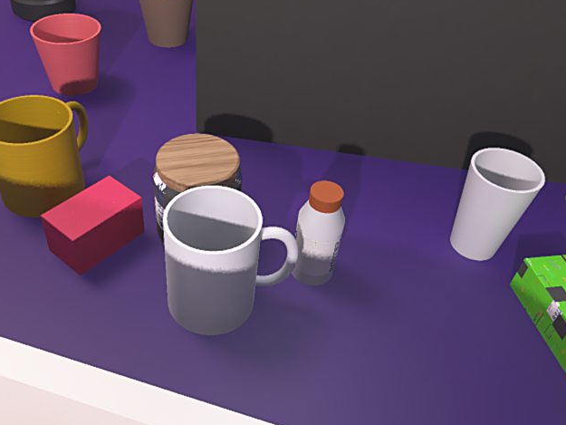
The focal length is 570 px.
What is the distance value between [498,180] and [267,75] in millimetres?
283

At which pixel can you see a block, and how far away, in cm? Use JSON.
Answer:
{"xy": [93, 224], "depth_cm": 53.5}

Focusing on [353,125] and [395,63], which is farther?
[353,125]

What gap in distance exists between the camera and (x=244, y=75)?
0.68 m

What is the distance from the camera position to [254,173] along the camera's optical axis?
694 mm

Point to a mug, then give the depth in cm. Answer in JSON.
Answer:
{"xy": [217, 276], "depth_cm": 46.4}

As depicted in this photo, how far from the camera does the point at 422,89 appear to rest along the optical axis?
670 mm

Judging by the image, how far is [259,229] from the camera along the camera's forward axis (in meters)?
0.47

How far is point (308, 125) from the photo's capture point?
71.9cm

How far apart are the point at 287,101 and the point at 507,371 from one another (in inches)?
15.01

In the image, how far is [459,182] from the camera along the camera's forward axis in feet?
2.36

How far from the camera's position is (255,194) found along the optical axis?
66.6 centimetres

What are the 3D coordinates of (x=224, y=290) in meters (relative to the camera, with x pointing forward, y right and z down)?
(0.478, -0.049, 0.065)

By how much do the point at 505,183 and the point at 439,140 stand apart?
0.12 meters

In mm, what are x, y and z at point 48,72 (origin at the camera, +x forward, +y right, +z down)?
(758, -318, -190)

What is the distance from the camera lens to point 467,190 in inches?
22.97

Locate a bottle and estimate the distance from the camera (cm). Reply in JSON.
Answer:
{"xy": [319, 234], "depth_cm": 52.5}

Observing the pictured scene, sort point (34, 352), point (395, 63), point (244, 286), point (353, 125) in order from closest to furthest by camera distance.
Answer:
1. point (34, 352)
2. point (244, 286)
3. point (395, 63)
4. point (353, 125)

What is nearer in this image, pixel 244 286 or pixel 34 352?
pixel 34 352

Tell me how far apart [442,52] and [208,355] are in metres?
0.41
